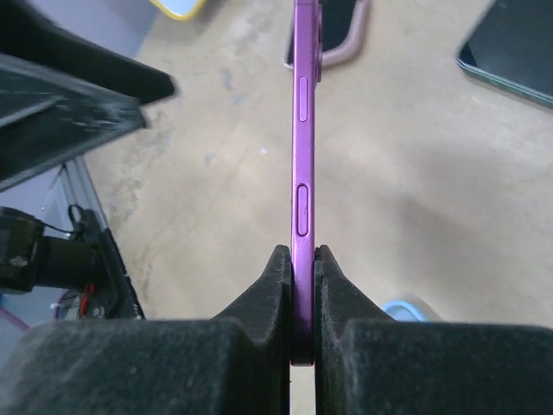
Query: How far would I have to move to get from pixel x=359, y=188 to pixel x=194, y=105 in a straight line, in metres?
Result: 0.272 m
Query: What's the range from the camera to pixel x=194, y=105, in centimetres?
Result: 46.1 cm
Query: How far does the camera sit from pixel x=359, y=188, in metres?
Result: 0.267 m
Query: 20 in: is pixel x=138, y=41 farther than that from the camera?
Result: yes
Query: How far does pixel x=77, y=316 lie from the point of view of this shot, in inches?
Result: 19.8 in
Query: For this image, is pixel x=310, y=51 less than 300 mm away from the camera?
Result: yes
